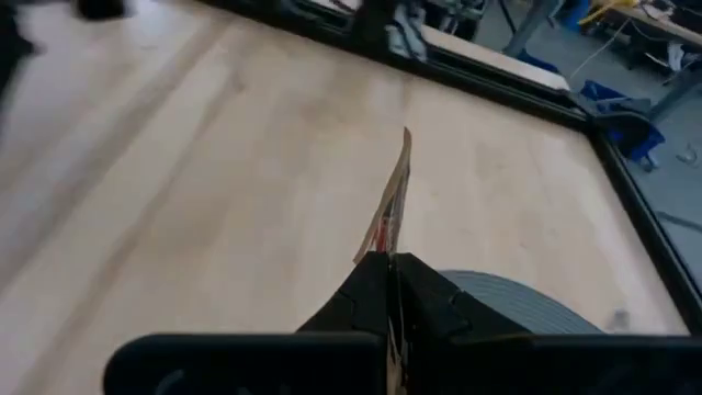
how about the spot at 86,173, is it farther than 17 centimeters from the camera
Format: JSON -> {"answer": true}
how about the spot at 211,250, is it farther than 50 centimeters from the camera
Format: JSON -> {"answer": false}
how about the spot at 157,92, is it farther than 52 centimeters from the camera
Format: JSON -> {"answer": false}
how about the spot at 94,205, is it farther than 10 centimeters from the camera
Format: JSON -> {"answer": true}
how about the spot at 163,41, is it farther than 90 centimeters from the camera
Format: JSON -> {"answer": false}
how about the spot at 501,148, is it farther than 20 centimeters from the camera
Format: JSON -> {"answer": true}
